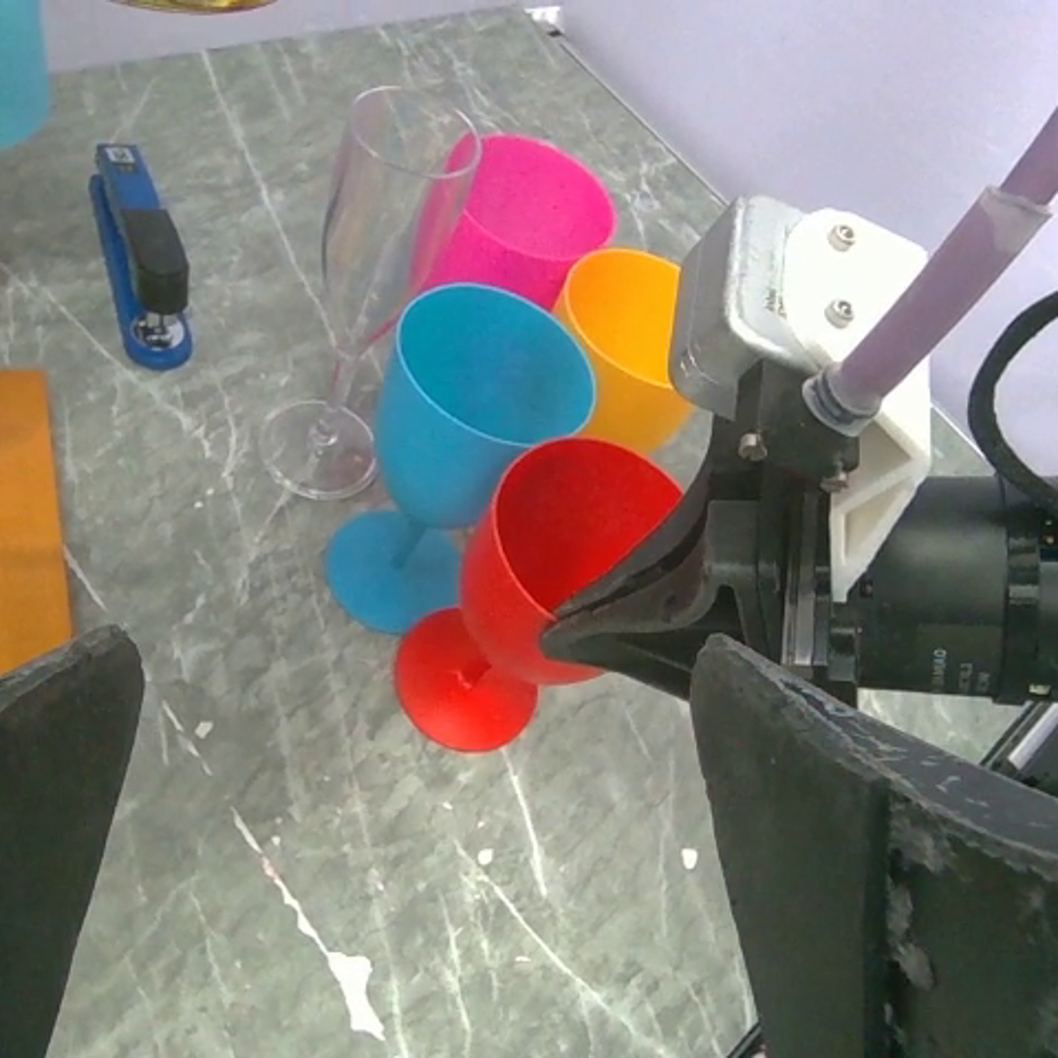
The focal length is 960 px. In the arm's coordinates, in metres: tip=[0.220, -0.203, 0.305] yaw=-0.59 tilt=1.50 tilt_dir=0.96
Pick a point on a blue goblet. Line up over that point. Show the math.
Blue goblet: at (490, 386)
Spot straight below the gripper: (220, 978)
Gap right in the image ≈ 0.073 m
Gap up in the image ≈ 0.228 m
Image right, in the arm's axes = (cos(yaw), sin(yaw)) = (cos(-0.59), sin(-0.59)) = (0.831, -0.556)
Image up, in the arm's axes = (-sin(yaw), cos(yaw)) = (0.556, 0.831)
Move = gap right × image right + gap up × image up = 0.073 × (0.831, -0.556) + 0.228 × (0.556, 0.831) = (0.187, 0.149) m
Goal = tip + move = (0.220, -0.203) + (0.187, 0.149) = (0.407, -0.054) m
Distance to move = √(0.187² + 0.149²) = 0.239 m
Lined up already (within 0.02 m)? 0.239 ≥ 0.02, so no
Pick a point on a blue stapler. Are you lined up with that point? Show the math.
Blue stapler: at (146, 258)
Spot straight below the gripper: (220, 978)
Gap right in the image ≈ -0.092 m
Gap up in the image ≈ 0.322 m
Image right, in the arm's axes = (cos(yaw), sin(yaw)) = (cos(-0.59), sin(-0.59)) = (0.831, -0.556)
Image up, in the arm's axes = (-sin(yaw), cos(yaw)) = (0.556, 0.831)
Move = gap right × image right + gap up × image up = -0.092 × (0.831, -0.556) + 0.322 × (0.556, 0.831) = (0.103, 0.319) m
Goal = tip + move = (0.220, -0.203) + (0.103, 0.319) = (0.323, 0.116) m
Distance to move = √(0.103² + 0.319²) = 0.335 m
Lined up (within 0.02 m)? 0.335 ≥ 0.02, so no
